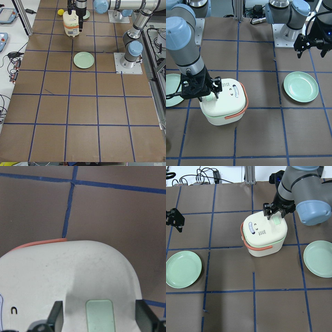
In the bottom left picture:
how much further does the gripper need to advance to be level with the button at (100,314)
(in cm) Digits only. 0.8
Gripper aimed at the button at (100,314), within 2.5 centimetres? yes
